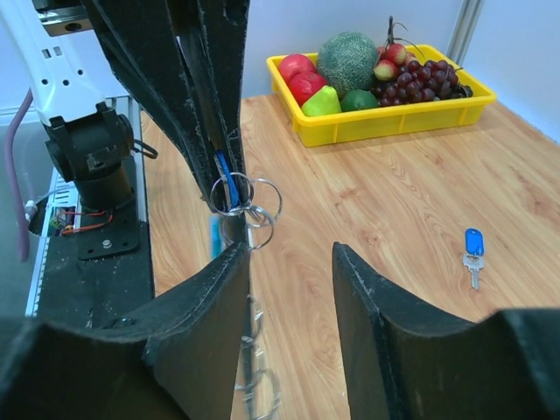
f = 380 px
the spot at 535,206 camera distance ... 53.9 cm.
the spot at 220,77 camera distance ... 12.3 cm.
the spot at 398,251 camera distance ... 47.6 cm.
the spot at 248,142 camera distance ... 64.4 cm.
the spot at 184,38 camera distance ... 11.6 cm.
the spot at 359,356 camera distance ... 10.1 cm.
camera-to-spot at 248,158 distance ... 61.1 cm.
